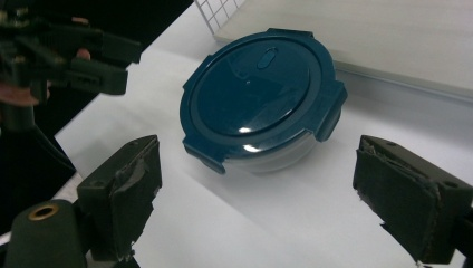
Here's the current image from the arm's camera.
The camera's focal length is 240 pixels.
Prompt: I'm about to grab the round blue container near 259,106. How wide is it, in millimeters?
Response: It's about 142 millimeters across.

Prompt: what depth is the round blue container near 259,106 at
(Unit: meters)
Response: 0.202 meters from the camera.

